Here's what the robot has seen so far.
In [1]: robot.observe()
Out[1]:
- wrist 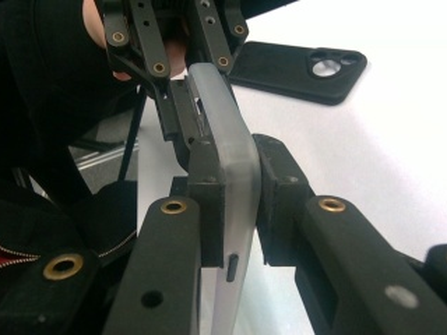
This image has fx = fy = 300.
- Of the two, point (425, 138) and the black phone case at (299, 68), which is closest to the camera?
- Point (425, 138).
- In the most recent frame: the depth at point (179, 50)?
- Approximately 0.185 m.
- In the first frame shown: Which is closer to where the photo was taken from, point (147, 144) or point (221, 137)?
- Point (221, 137).
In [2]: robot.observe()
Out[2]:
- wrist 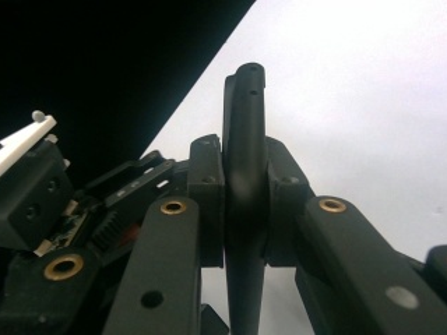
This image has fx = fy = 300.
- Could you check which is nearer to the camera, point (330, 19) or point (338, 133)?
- Point (338, 133).
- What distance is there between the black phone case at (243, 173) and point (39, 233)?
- Approximately 0.121 m.
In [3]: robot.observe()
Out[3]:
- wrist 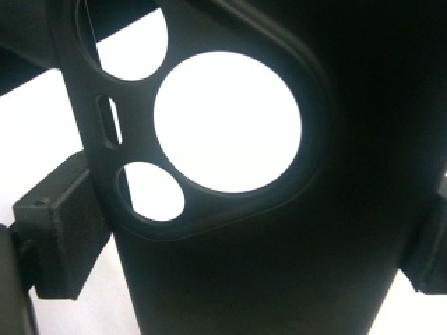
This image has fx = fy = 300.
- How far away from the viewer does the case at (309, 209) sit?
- Approximately 0.073 m.
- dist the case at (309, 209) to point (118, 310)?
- Approximately 0.175 m.
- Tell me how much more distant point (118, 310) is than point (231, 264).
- Approximately 0.116 m.
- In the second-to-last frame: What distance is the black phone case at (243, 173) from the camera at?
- Approximately 0.085 m.
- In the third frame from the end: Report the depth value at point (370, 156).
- Approximately 0.265 m.
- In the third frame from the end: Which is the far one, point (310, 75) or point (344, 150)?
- Point (310, 75).
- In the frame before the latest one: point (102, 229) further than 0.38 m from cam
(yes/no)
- No.
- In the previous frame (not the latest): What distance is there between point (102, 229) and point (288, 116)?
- Approximately 0.240 m.
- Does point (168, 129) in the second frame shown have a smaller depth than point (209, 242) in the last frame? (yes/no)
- No.
